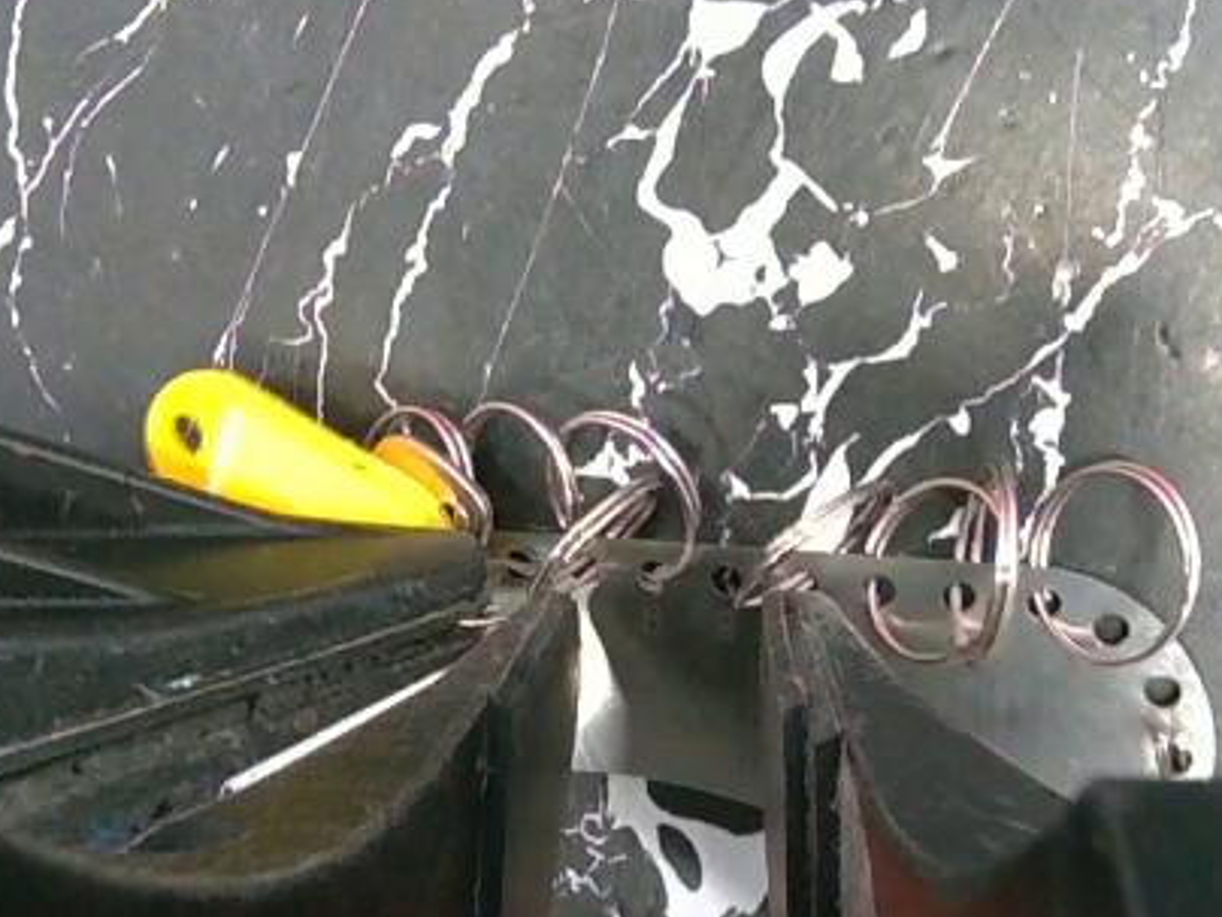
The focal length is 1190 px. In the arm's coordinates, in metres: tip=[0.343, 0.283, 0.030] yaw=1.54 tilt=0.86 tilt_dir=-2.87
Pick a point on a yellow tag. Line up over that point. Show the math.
Yellow tag: pixel (222, 437)
Going straight down, the gripper lands at: (691, 598)
Offset right in the picture: about -0.060 m
Offset up in the picture: about 0.021 m
Picture right, in the arm's axes = (cos(yaw), sin(yaw)) = (cos(1.54), sin(1.54)) = (0.031, 1.000)
Picture up, in the arm's axes = (-sin(yaw), cos(yaw)) = (-1.000, 0.031)
Move = offset right * picture right + offset up * picture up = -0.060 * (0.031, 1.000) + 0.021 * (-1.000, 0.031) = (-0.023, -0.059) m
Target = tip + move = (0.343, 0.283) + (-0.023, -0.059) = (0.320, 0.224) m
Distance to move = sqrt((-0.023)^2 + (-0.059)^2) = 0.063 m
Lined up already (within 0.02 m)? 0.063 >= 0.02, so no
